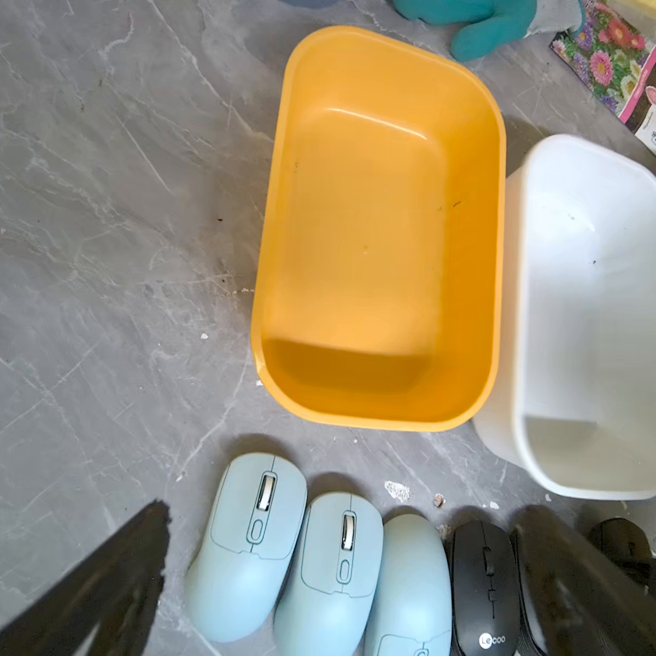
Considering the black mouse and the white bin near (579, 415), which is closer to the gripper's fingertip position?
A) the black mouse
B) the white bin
A
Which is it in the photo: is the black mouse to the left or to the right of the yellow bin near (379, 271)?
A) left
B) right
B
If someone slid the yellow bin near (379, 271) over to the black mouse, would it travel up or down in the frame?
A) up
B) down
B
